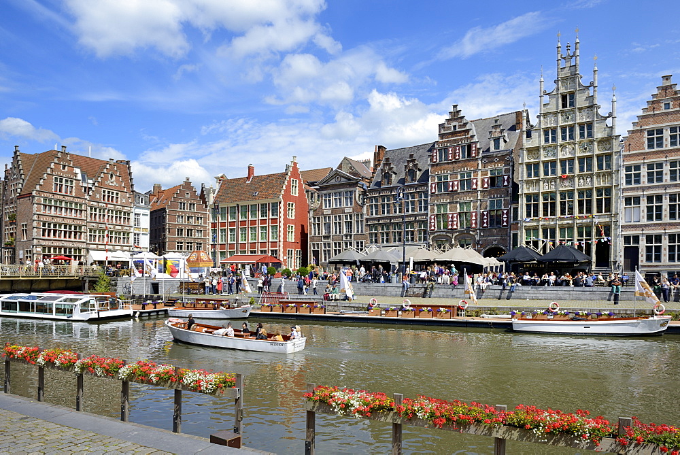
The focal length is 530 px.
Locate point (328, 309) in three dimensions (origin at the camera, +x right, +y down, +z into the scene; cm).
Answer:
(-81, 563, 3612)

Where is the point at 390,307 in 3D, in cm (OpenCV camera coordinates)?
(333, 523, 3475)

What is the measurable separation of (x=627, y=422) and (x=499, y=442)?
1.82m

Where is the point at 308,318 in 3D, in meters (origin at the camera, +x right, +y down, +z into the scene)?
(-2.15, 6.18, 35.84)

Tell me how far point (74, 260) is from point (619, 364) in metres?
54.1

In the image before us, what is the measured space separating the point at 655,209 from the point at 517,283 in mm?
13834

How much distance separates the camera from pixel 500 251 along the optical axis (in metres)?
48.9

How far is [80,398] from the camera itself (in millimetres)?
11383

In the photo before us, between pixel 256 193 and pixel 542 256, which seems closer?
pixel 542 256

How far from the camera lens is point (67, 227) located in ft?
195

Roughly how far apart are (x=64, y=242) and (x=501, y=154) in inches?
1865

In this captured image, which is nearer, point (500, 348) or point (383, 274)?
point (500, 348)

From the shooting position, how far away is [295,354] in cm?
2277

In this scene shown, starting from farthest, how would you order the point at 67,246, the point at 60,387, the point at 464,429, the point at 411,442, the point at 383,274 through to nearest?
the point at 67,246, the point at 383,274, the point at 60,387, the point at 411,442, the point at 464,429

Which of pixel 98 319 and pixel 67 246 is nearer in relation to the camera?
pixel 98 319

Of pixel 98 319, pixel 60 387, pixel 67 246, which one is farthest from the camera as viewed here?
pixel 67 246

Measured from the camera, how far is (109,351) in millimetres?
24156

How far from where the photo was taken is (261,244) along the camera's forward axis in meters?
66.2

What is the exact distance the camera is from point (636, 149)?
41.7 m

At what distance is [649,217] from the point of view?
134 ft

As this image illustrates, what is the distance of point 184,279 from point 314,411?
38930 mm

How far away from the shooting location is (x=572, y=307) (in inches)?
1244

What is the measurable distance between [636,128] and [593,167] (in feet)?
14.1
